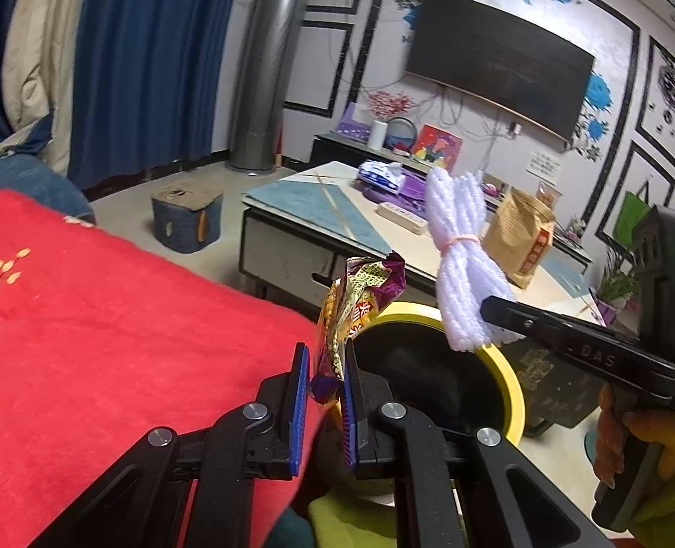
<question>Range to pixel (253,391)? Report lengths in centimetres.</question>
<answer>About 19.8 centimetres.</answer>
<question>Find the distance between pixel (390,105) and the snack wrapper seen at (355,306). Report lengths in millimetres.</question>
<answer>About 2094 millimetres.</answer>
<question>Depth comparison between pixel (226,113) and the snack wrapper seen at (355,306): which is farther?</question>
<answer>Pixel (226,113).</answer>
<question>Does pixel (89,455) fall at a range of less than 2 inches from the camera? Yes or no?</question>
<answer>No.</answer>
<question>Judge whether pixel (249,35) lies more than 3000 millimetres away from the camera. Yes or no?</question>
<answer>No.</answer>
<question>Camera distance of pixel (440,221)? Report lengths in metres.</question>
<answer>About 0.222 metres.</answer>
